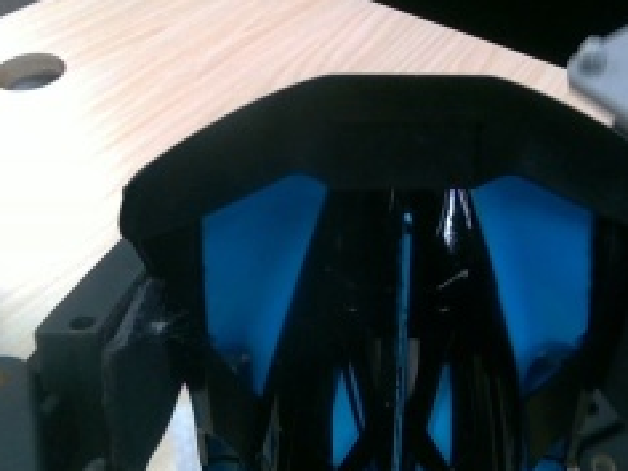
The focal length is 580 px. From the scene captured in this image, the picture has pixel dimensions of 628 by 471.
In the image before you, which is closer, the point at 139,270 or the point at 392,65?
the point at 139,270

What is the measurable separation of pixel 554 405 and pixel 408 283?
0.026 metres

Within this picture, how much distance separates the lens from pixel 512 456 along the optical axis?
0.269 feet

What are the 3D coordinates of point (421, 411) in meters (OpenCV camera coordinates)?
(0.015, 0.025, 0.083)

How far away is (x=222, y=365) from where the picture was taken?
0.080 meters

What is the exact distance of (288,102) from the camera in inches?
2.39

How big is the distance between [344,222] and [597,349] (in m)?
0.038

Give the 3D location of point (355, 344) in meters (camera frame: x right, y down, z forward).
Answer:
(0.006, 0.015, 0.080)

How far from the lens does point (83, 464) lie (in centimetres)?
7.0

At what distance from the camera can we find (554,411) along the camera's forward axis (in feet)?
0.255

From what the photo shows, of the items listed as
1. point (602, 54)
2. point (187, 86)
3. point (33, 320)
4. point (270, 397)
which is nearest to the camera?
point (270, 397)

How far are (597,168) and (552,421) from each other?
0.037 meters

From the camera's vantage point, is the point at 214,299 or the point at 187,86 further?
the point at 187,86

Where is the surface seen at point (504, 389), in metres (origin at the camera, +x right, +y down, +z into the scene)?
(0.026, 0.021, 0.078)

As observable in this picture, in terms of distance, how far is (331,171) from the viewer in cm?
6.3

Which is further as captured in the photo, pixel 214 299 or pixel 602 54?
pixel 602 54

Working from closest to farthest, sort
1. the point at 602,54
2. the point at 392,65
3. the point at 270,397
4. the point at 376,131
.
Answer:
the point at 376,131, the point at 270,397, the point at 602,54, the point at 392,65

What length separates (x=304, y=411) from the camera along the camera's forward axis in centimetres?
8.4

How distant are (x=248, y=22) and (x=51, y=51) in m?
0.152

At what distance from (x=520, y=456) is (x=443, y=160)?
4.6 cm

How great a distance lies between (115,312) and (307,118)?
0.108 feet

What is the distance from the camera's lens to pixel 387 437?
0.274 ft

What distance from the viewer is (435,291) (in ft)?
0.254
